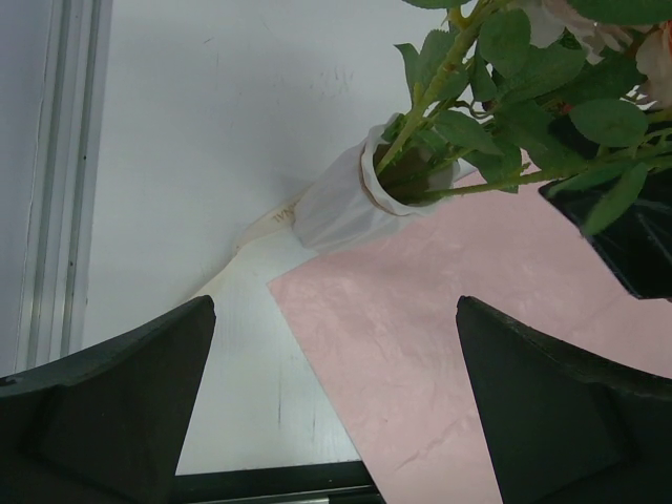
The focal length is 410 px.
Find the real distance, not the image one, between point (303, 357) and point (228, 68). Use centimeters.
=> roughly 35.2 centimeters
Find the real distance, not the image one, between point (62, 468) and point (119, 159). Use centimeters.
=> roughly 44.5 centimeters
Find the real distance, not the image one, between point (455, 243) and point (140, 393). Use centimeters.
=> roughly 49.4 centimeters
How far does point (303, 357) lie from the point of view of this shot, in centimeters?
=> roughly 47.9 centimeters
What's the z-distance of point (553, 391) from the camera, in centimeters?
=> roughly 8.1 centimeters
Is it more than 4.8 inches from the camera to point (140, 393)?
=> nope
